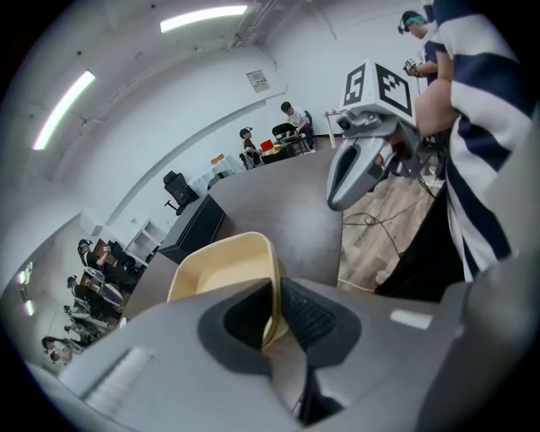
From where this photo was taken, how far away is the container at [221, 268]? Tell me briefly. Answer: 0.6 feet from the camera.
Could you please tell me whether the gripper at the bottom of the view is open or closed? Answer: Closed on the container's edge, or nearly so.
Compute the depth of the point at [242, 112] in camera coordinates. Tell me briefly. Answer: Close to 8.1 feet.
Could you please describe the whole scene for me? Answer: A gripper in the foreground has its dark jaws at the edge of a pale yellow container by a dark table, while a person in a striped top holds a second gripper with black-and-white markers on the right. Further back, several people are sitting or standing around a white-walled room, some of them wearing headgear. Long ceiling lights shine overhead, and cables lie on the wood-look floor.
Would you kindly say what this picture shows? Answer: It is a fisheye view from a gripper holding a pale yellow container at a dark table, with another gripper and several people in a white-walled room.
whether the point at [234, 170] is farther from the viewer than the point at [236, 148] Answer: no
